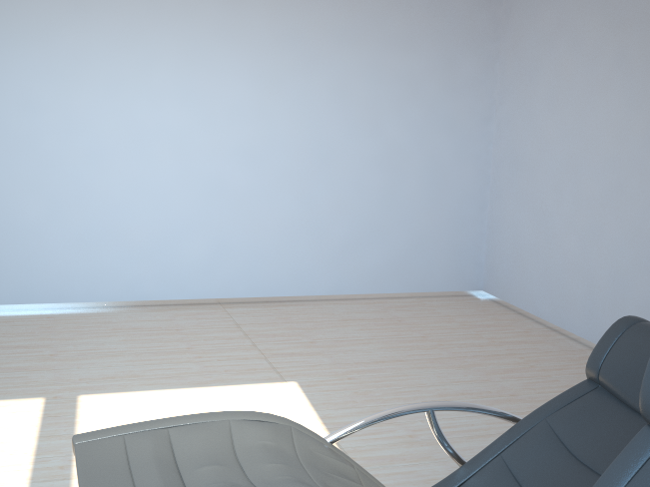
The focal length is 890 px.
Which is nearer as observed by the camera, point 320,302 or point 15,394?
point 15,394

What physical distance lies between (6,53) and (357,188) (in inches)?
111

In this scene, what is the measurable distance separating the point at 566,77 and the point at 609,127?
657 millimetres

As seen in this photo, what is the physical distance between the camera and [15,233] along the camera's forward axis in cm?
640

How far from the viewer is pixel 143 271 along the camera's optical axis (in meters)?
6.73

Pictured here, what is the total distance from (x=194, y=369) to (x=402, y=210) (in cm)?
265

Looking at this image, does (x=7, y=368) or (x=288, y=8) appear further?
(x=288, y=8)

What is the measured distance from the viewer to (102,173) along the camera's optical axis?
21.4ft

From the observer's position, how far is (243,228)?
6.92m

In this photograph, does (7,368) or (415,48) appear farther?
(415,48)

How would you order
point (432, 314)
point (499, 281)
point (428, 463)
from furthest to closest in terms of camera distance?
1. point (499, 281)
2. point (432, 314)
3. point (428, 463)

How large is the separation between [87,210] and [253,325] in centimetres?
149

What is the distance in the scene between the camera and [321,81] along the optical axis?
6.90m

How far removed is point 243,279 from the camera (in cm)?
699

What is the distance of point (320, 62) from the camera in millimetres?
6875

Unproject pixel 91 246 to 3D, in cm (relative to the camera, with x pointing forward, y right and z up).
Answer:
(658, -172, -2)

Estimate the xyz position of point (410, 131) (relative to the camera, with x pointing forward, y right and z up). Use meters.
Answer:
(7.22, 0.70, 0.92)

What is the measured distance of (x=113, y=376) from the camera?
16.9 ft

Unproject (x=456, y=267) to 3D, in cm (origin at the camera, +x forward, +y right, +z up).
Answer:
(758, 113, -21)

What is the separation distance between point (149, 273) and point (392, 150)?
85.7 inches

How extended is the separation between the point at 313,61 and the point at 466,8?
1.40 meters

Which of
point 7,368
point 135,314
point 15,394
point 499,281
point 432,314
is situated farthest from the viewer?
point 499,281

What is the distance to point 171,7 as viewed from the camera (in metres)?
6.45
